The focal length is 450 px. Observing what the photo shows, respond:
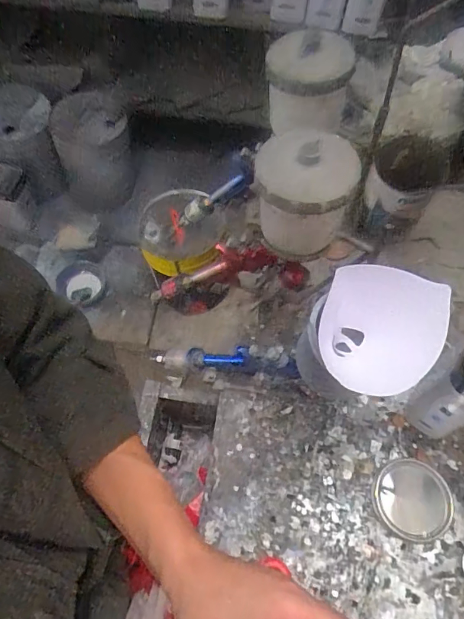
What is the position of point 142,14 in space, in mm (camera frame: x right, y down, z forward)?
(-263, -868, 1307)

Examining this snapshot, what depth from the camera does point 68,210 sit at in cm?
164.1

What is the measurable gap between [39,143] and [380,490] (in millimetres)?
1534

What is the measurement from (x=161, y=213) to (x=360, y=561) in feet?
4.059

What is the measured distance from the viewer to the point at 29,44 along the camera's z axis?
4.743 ft

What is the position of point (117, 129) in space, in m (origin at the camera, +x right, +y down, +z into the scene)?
(-0.383, -0.602, 1.489)

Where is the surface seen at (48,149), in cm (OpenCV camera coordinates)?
(-65.2, -56.7, 156.6)

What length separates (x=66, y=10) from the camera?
134.6cm

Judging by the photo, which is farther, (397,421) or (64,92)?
(64,92)

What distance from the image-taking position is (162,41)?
1308 mm

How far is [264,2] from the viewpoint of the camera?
1312 mm

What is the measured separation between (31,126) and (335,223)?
1.436m

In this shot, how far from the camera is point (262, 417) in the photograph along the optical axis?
62.0cm

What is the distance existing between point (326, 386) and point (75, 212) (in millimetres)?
1425

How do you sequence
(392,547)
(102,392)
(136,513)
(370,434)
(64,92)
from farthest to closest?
(64,92) → (370,434) → (392,547) → (102,392) → (136,513)

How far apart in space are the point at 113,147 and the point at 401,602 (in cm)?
148.1

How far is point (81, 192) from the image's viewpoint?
1.653 m

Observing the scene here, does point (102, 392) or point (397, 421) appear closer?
point (102, 392)

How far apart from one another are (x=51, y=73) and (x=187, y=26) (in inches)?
20.84

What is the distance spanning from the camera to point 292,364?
20.97 inches

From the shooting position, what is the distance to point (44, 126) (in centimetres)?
152.6

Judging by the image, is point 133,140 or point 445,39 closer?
point 445,39

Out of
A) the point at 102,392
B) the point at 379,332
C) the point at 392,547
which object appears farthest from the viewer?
the point at 392,547
